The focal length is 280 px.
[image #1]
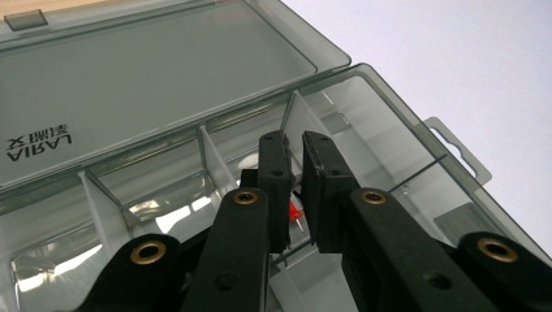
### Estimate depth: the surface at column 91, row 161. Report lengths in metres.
0.11

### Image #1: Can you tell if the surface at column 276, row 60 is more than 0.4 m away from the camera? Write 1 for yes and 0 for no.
0

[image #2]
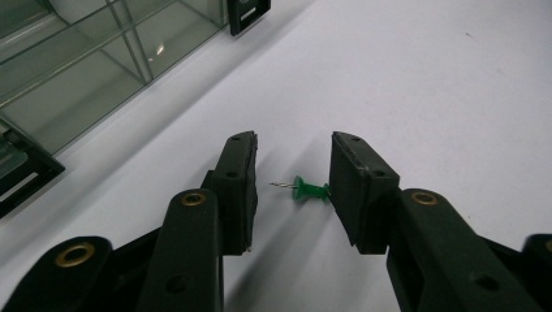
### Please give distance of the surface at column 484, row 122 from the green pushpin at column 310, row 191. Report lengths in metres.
0.10

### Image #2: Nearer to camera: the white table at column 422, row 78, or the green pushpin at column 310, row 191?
green pushpin

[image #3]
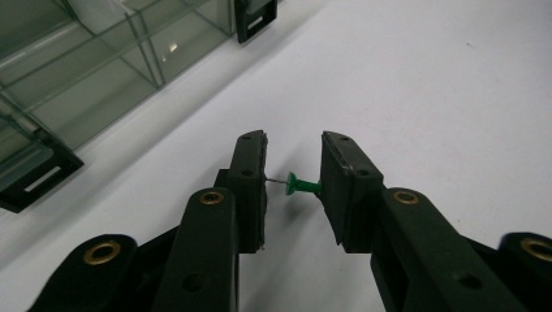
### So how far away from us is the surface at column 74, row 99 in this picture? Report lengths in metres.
0.10

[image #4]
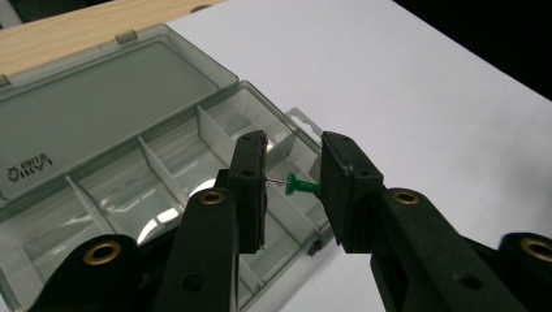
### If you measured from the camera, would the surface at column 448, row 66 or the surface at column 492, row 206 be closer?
surface at column 492, row 206

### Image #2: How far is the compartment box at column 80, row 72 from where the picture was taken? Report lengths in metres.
0.09

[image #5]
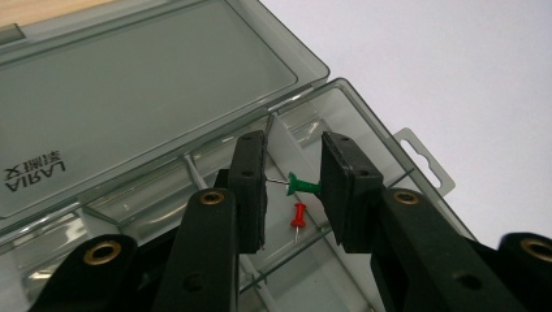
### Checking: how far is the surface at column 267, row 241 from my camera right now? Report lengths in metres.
0.16

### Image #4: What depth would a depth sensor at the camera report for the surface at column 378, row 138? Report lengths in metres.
0.28

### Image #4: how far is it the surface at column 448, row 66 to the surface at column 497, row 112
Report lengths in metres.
0.08

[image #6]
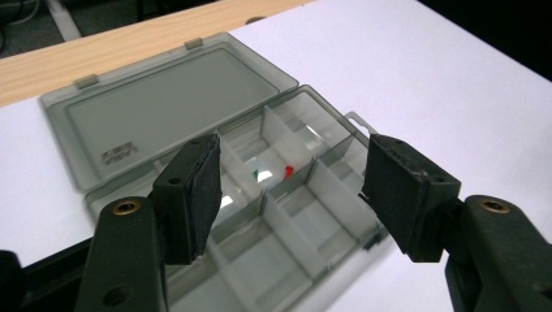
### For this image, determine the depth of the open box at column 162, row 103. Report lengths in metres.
0.26

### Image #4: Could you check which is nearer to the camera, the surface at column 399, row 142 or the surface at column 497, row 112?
surface at column 399, row 142

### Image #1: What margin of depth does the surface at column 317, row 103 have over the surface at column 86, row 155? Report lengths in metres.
0.05

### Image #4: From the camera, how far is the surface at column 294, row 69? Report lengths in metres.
0.31

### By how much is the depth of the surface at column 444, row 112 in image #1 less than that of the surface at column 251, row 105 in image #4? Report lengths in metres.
0.04

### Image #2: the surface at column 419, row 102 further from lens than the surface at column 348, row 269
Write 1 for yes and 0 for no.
1

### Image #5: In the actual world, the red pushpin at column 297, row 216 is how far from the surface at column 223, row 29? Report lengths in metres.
0.14

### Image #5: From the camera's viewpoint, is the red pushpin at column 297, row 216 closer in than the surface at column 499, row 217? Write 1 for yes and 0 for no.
1

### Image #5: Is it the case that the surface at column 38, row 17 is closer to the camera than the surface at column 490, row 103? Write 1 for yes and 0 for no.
1

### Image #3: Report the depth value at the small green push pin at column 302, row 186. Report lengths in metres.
0.11

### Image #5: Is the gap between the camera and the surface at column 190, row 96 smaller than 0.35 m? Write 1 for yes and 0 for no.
1

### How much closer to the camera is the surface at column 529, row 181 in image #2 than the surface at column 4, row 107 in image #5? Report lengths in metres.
0.03

